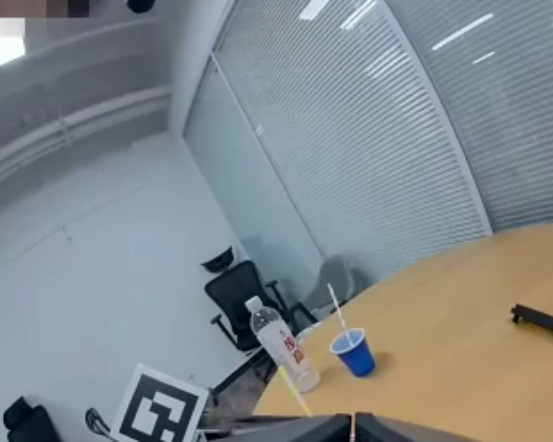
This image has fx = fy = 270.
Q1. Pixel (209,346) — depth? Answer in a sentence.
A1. From the viewpoint of this photo, pixel (209,346) is 2.561 m away.

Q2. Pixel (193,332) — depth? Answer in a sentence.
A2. From the viewpoint of this photo, pixel (193,332) is 2.553 m away.

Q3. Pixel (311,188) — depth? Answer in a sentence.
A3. From the viewpoint of this photo, pixel (311,188) is 1.595 m away.

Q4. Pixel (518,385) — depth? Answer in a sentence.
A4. From the viewpoint of this photo, pixel (518,385) is 0.203 m away.

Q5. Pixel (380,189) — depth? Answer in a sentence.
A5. From the viewpoint of this photo, pixel (380,189) is 1.194 m away.

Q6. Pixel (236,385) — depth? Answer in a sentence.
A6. From the viewpoint of this photo, pixel (236,385) is 2.405 m away.

